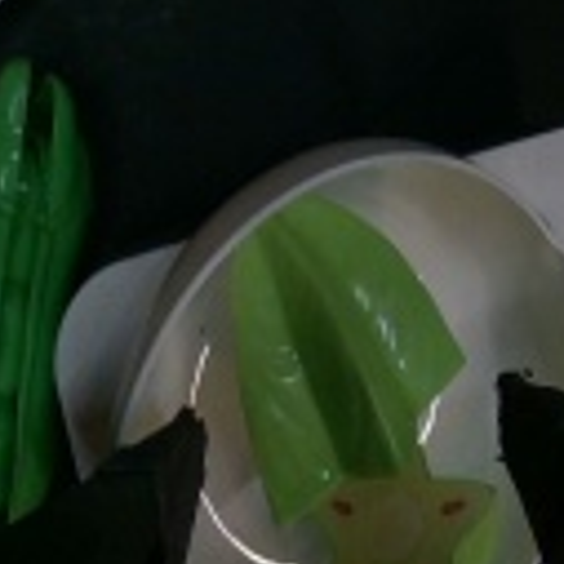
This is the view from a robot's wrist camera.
Q1. Which is nearer to the camera, would you say: the starfruit @ 344,410 or the surface at 273,28?
A1. starfruit @ 344,410

Q2. Let me know the depth of the surface at 264,353. Report lengths in centimeters. Just the number.
A2. 14.4

Q3. how far is it the starfruit @ 344,410 to the surface at 561,82
Report lengths in centimeters. Just the number.
A3. 12.1

